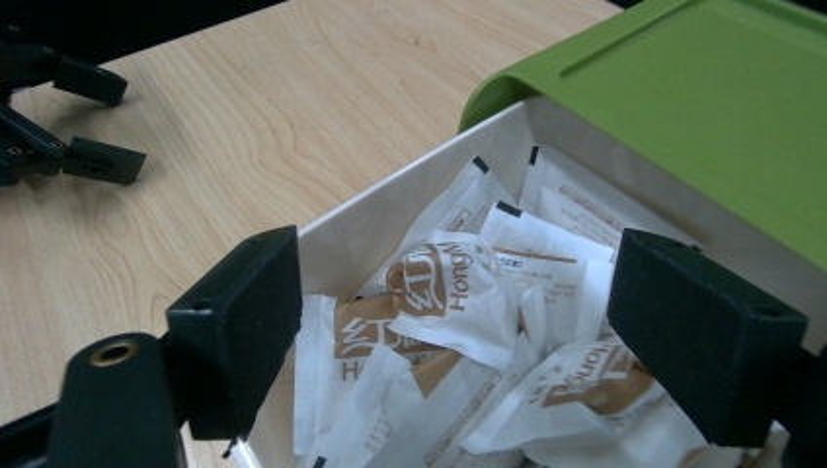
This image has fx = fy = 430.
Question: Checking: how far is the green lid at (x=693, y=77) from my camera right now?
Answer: The range from the camera to the green lid at (x=693, y=77) is 14.4 cm.

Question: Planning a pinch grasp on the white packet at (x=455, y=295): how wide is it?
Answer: The width across the white packet at (x=455, y=295) works out to 4.0 cm.

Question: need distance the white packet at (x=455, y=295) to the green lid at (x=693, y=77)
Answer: The actual distance between the white packet at (x=455, y=295) and the green lid at (x=693, y=77) is close to 11.1 cm.

